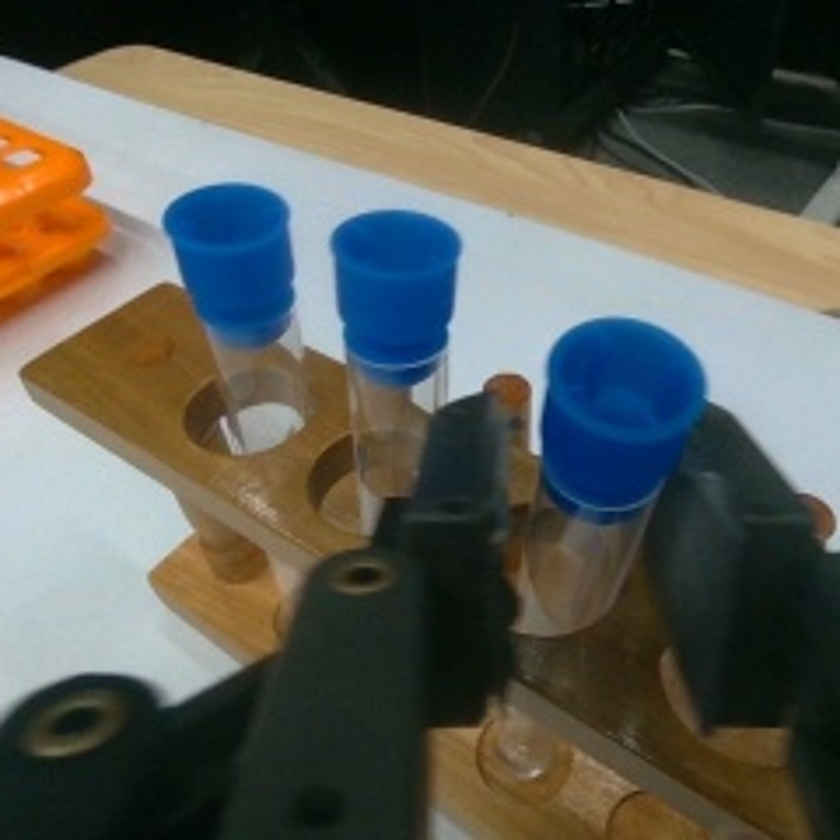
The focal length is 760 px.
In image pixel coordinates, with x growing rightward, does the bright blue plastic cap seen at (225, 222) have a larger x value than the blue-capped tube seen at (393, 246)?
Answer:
no
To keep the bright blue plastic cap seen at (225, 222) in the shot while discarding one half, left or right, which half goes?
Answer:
right
